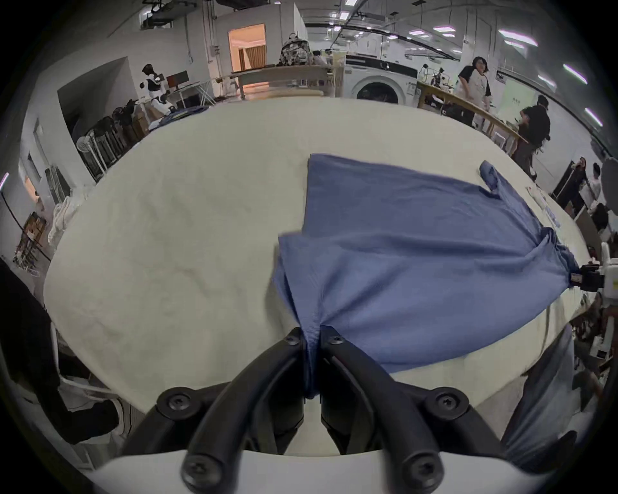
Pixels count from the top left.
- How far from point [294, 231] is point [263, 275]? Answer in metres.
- 0.065 m
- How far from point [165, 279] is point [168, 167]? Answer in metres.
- 0.308 m
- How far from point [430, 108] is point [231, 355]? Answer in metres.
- 6.732 m
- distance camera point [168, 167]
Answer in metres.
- 0.320 m
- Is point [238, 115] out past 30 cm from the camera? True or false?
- True
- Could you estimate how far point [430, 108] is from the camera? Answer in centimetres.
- 367.6 cm
